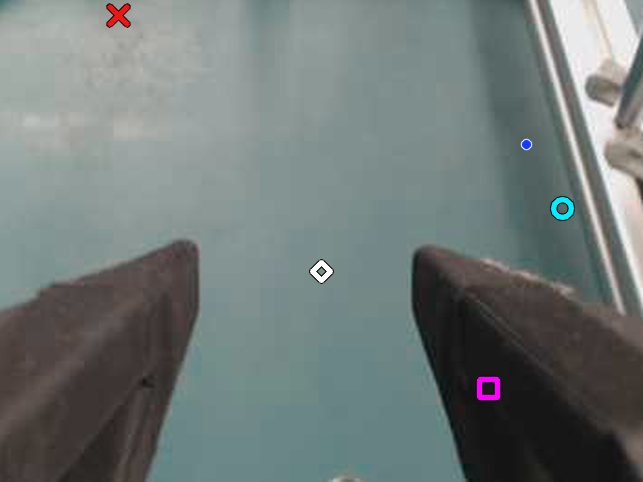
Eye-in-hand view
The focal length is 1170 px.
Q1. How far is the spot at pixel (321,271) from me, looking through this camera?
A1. 42.4 cm

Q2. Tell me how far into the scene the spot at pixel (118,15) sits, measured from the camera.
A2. 50.1 cm

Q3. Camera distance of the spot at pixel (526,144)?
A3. 46.8 cm

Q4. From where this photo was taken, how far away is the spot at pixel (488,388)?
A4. 12.0 cm

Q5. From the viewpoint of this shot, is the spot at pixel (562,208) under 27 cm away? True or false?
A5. false

